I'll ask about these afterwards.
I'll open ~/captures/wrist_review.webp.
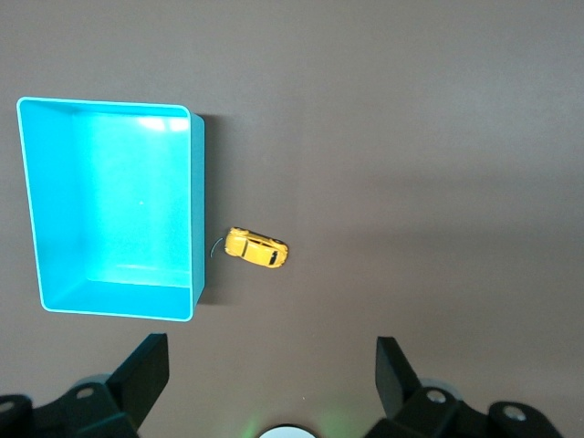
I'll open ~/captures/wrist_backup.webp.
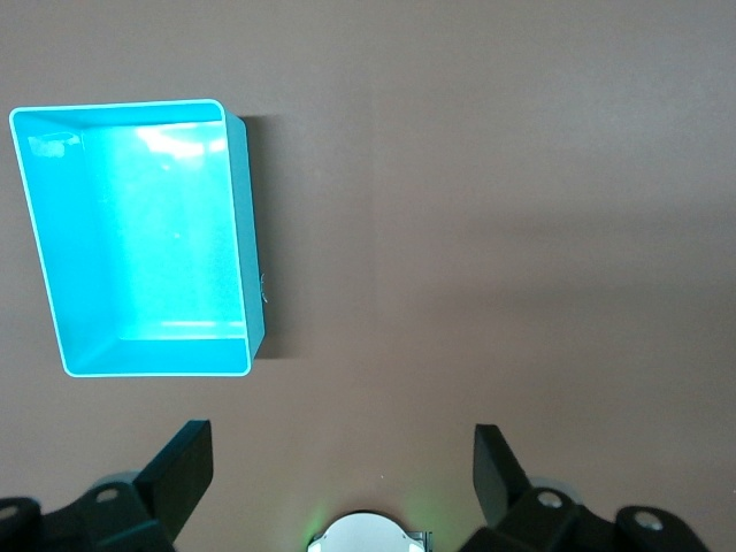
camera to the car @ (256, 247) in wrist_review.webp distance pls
about 23.0 inches
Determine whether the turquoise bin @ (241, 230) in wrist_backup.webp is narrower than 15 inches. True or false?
true
